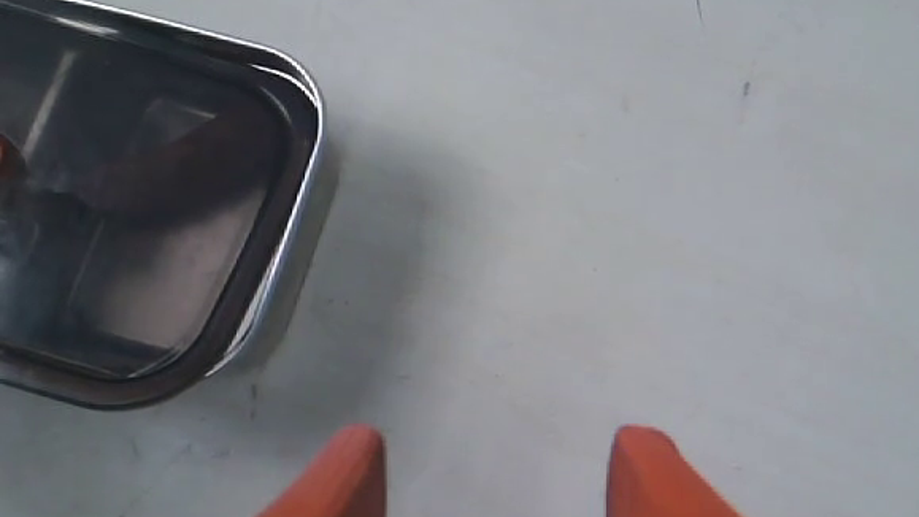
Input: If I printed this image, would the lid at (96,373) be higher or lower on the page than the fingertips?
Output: higher
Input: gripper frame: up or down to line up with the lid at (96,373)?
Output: down
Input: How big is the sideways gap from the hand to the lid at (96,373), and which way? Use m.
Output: left 0.16 m
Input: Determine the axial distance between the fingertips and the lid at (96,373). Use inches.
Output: 7 in
